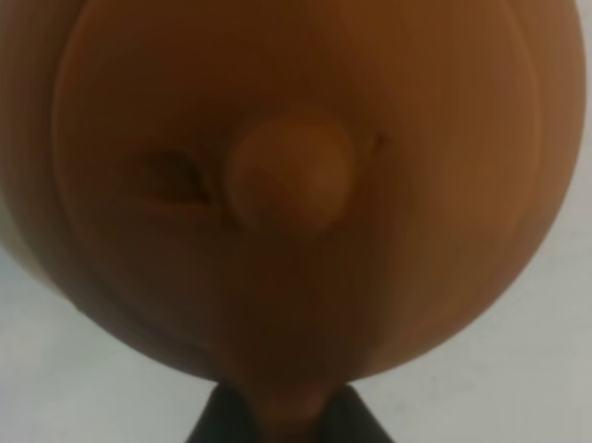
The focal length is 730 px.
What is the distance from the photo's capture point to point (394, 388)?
0.213m

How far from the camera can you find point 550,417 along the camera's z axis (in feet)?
0.720

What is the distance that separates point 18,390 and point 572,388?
159 mm

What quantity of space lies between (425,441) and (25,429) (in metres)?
0.117

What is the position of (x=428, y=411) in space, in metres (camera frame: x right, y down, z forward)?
(0.039, 0.056, 0.217)

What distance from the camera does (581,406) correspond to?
0.219 m

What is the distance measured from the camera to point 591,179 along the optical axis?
0.195 m

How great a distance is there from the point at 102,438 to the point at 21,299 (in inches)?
1.90

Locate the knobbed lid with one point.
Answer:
(289, 174)

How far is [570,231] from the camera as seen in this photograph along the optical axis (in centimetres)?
20.1

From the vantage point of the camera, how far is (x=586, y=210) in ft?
0.651

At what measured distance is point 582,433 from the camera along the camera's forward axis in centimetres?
22.2

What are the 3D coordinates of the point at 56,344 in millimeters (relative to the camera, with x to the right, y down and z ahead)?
(-67, 34, 203)

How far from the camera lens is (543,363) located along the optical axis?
0.214 meters

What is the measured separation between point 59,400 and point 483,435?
0.124 m
